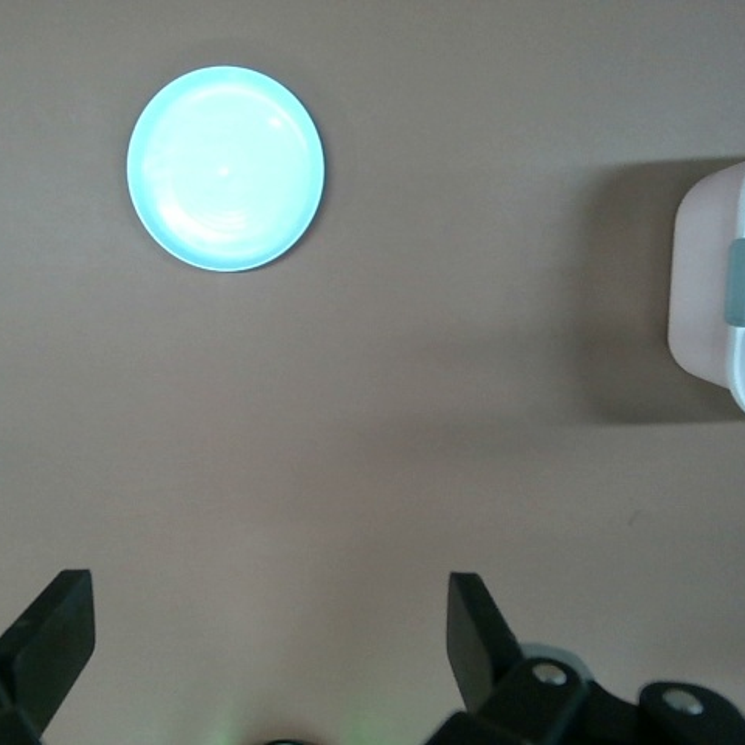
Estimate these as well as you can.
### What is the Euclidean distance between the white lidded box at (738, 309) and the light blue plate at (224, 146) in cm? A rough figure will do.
45 cm.

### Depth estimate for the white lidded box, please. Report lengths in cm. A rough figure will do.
44 cm.

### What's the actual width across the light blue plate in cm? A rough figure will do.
19 cm.

